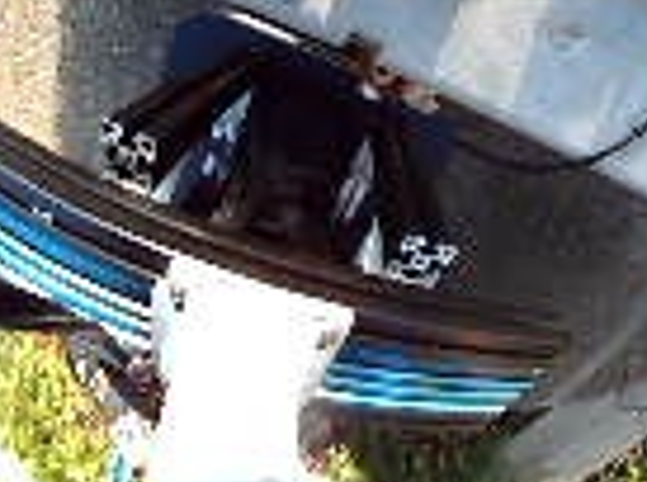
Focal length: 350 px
1. In terms of depth, which comes first from the camera: point (413,59) or point (621,205)?
Point (413,59) is the nearer one.
2. How far back from point (181,323) is point (606,262) along the optical axis?
89.6 cm.
3. Please tell me the depth of point (540,73) as seen from the camera.
Depth: 31.0 cm.
4. Find the depth of point (554,215).
I'd say 104.0 cm.
5. How far off is point (394,163) from whoever took this picture?
The depth is 36.6 cm.
